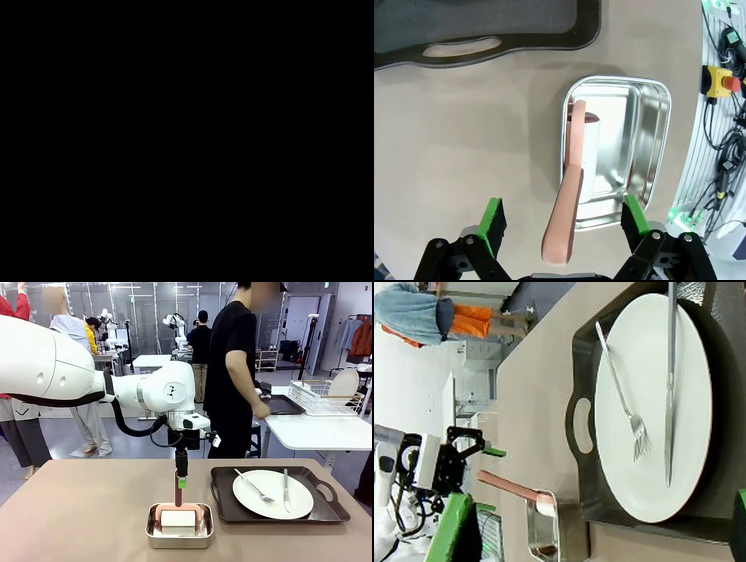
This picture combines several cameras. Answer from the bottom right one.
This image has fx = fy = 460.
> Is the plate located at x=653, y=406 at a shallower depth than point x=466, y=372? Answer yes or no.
Yes.
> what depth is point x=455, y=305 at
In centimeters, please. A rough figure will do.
Approx. 348 centimeters.
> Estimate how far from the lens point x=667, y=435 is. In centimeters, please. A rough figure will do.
Approx. 47 centimeters.
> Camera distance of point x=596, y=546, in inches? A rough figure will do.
Approx. 27 inches.
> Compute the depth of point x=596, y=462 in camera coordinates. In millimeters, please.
Approx. 675 millimeters.
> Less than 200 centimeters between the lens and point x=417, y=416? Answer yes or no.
No.
